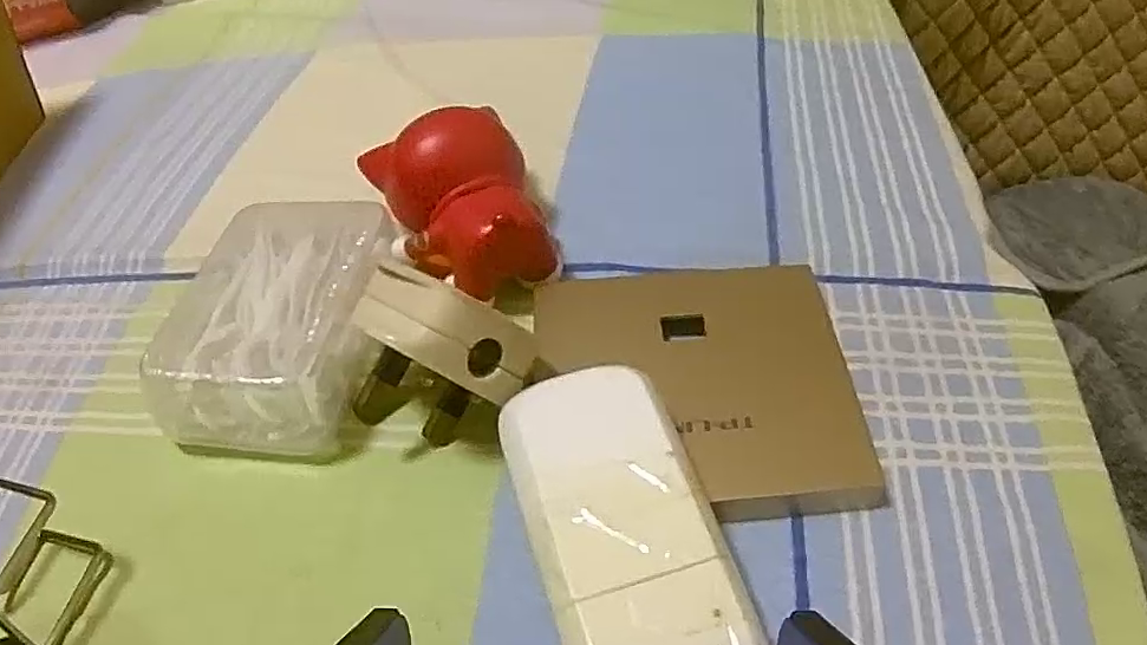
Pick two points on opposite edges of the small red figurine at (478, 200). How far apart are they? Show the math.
True size ~ 4.1 cm
Opposite edges: (410, 237), (525, 175)
Size in pixels = sqrt((525 - 410)**2 + (237 - 175)**2) = 131 px
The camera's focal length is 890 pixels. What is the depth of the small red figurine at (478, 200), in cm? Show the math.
Distance from the camera = focal length * true size / size in pixels = 890 * 4.1 / 131 = 27.9 cm
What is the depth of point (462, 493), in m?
0.227
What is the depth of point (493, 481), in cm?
22.9
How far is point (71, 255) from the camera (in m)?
0.313
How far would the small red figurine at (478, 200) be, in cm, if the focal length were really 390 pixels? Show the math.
Distance from the camera = focal length * true size / size in pixels = 390 * 4.1 / 131 = 12.2 cm
